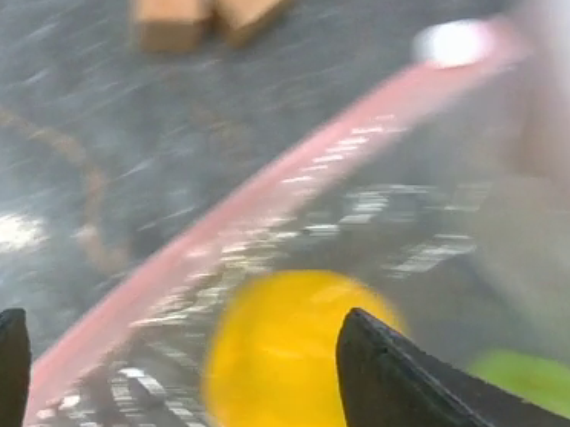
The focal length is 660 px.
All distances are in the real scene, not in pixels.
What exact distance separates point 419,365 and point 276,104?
239 millimetres

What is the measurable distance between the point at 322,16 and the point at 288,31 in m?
0.021

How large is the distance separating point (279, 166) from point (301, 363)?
60mm

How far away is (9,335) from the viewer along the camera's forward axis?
122 millimetres

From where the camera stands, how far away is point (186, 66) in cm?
32.5

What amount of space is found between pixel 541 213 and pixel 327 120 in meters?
0.123

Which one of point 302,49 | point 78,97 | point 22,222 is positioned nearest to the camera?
point 22,222

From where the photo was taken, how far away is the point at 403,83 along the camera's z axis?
20.6cm

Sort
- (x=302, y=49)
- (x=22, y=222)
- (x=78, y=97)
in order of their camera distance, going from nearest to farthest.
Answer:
(x=22, y=222)
(x=78, y=97)
(x=302, y=49)

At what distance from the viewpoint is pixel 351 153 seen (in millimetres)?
205

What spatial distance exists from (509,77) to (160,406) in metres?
0.183

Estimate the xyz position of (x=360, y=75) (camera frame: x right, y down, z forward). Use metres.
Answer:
(0.037, -0.070, 0.350)

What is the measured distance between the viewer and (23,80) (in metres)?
0.300

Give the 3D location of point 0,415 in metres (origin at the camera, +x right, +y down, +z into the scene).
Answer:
(-0.053, 0.038, 0.116)

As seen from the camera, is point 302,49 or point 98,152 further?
point 302,49

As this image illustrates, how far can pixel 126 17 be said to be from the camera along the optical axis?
0.324m

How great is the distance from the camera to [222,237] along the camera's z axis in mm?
201

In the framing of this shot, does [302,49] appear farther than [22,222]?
Yes

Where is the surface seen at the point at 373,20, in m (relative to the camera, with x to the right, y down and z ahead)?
(0.044, -0.101, 0.362)

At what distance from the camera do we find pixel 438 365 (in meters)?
0.111

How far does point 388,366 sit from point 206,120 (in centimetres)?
22.5

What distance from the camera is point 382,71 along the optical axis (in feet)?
1.164
